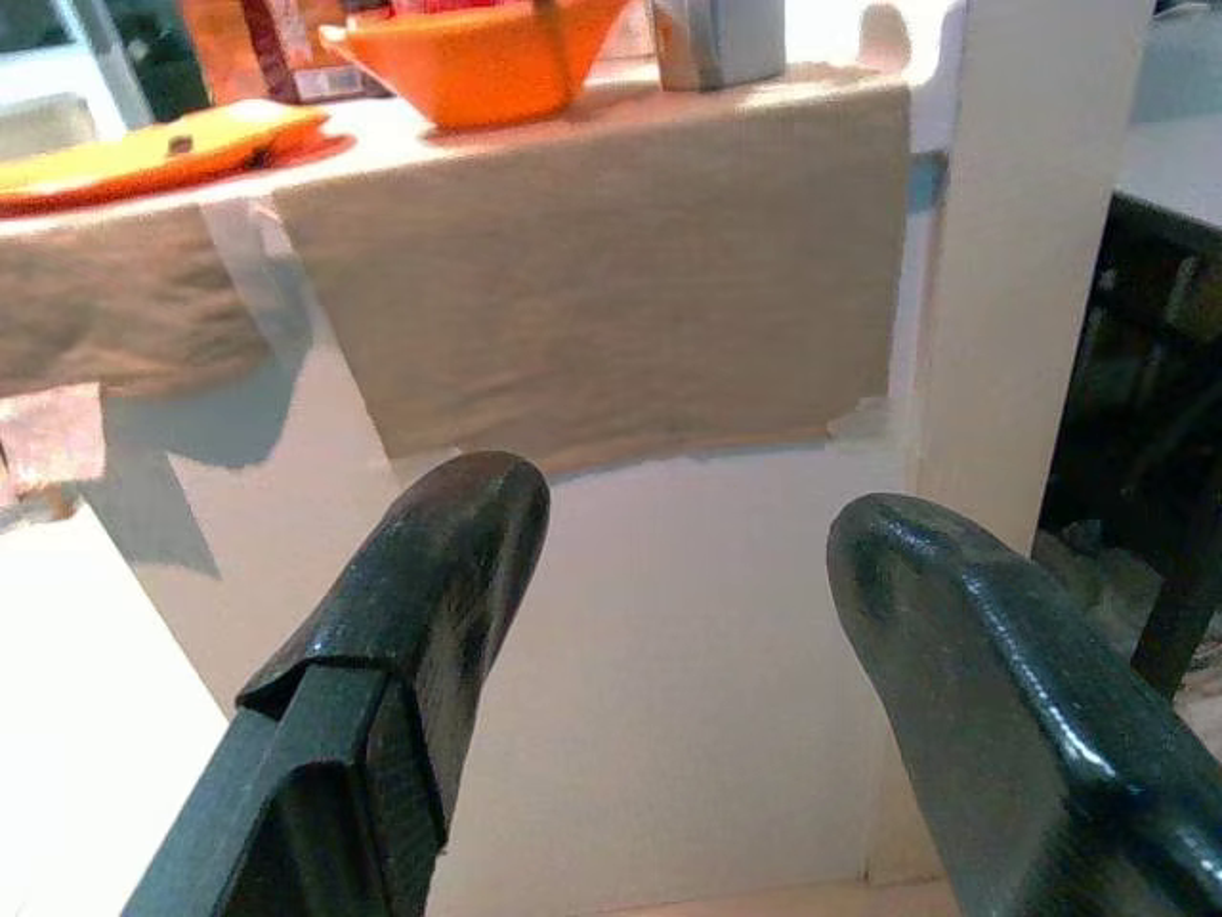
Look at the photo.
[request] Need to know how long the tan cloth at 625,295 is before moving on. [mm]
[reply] 325 mm
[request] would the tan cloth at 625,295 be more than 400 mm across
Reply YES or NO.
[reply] NO
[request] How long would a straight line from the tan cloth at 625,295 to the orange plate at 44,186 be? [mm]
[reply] 343 mm
